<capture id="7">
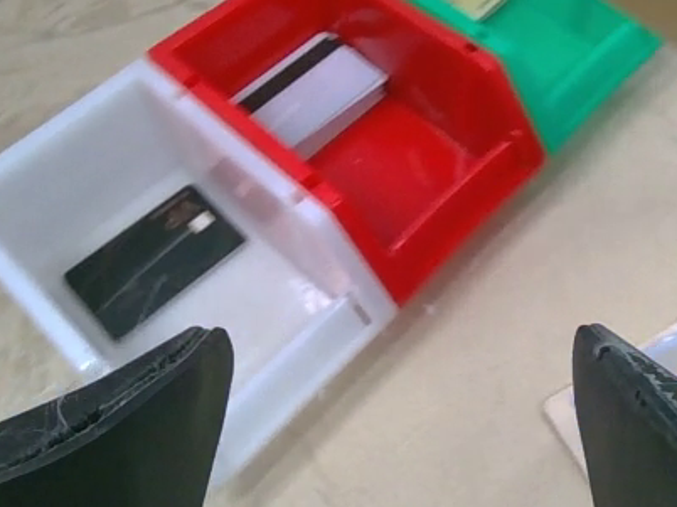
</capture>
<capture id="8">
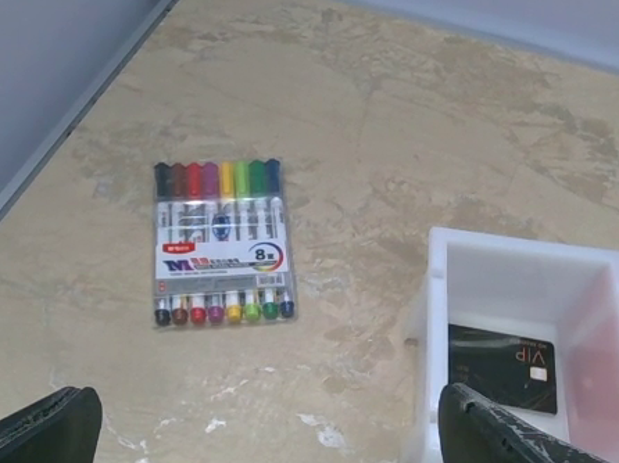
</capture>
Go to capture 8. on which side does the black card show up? right
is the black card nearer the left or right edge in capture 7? left
